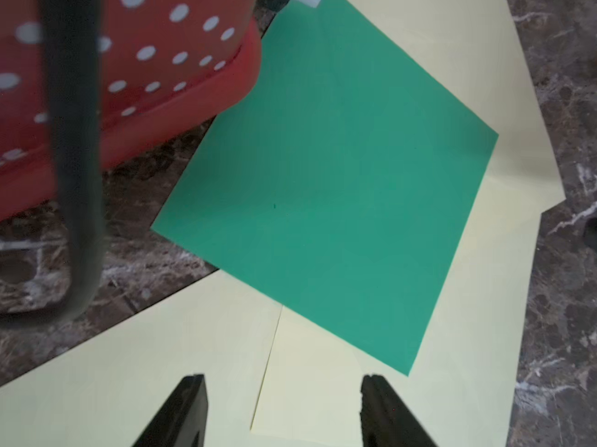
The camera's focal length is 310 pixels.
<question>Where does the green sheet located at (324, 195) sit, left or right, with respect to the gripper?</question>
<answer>Right.</answer>
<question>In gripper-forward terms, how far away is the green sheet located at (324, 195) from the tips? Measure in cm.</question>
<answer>12.2 centimeters.</answer>
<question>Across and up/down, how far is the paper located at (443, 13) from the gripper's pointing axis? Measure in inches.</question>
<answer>5.0 inches to the right, then 4.4 inches up.</answer>
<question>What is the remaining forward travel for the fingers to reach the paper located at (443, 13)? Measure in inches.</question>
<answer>8.6 inches.</answer>
